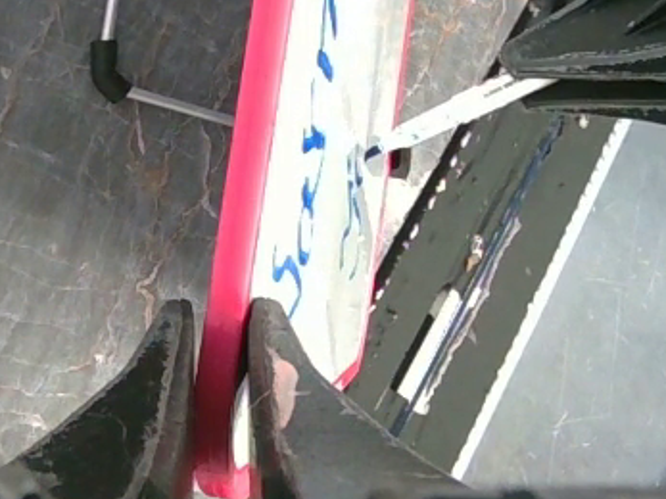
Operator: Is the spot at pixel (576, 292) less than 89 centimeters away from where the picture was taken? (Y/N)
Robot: Y
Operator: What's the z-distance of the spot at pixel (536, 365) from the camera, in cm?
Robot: 54.6
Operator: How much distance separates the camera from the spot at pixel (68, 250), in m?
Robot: 0.321
